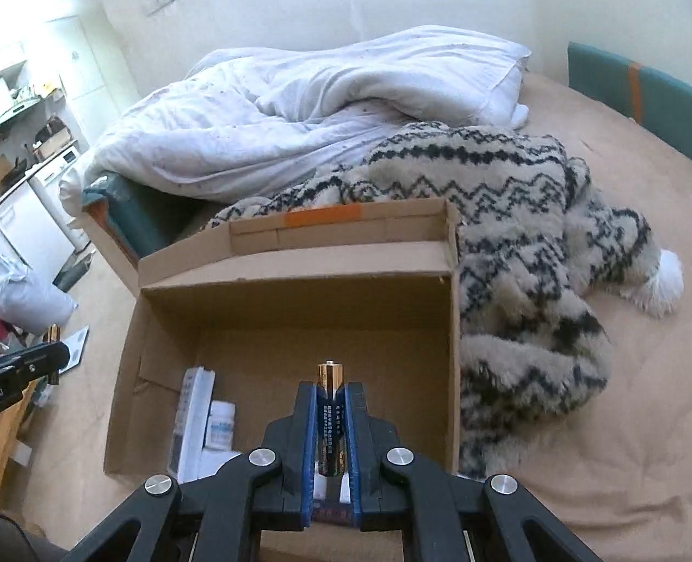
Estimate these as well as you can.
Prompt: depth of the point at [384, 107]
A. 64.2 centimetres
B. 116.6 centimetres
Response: A

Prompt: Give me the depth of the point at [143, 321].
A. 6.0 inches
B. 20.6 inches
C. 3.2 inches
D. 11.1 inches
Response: D

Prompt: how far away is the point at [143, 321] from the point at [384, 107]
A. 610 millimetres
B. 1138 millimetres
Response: A

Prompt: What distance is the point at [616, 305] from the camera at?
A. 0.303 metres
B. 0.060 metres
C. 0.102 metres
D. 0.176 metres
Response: A

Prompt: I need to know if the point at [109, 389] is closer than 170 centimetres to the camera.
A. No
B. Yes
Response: B

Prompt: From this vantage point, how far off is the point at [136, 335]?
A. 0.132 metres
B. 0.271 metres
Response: B

